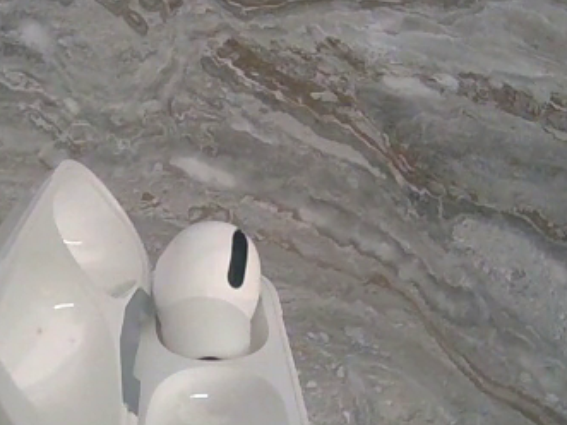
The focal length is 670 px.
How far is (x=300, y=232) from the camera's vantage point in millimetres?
325

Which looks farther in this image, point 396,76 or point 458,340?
point 396,76

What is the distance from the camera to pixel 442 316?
0.332 m

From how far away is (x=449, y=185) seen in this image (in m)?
0.384

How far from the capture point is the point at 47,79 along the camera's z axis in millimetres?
315

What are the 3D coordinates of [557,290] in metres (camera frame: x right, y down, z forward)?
(0.142, 0.041, 0.373)

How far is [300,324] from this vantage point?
29.7 cm

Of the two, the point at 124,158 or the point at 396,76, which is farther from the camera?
the point at 396,76

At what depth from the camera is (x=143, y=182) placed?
12.01 inches

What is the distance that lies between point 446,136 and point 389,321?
13.6cm

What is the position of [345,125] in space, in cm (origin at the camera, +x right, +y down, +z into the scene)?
(3.2, -4.7, 37.7)

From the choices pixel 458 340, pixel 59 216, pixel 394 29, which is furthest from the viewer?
pixel 394 29

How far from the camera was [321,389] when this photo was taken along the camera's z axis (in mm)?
284

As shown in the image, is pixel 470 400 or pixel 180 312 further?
pixel 470 400

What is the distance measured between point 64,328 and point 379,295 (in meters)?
0.269

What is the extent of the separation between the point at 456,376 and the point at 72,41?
24.6cm

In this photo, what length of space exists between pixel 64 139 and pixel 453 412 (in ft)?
0.698

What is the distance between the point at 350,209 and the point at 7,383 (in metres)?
0.296

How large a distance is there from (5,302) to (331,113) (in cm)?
32.8

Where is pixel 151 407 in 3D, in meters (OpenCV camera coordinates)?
(-0.014, 0.021, 0.069)

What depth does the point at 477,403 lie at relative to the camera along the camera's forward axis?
0.313m

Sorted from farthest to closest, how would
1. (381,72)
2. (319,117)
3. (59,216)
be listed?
(381,72), (319,117), (59,216)

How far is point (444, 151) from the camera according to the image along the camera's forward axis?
0.398 metres
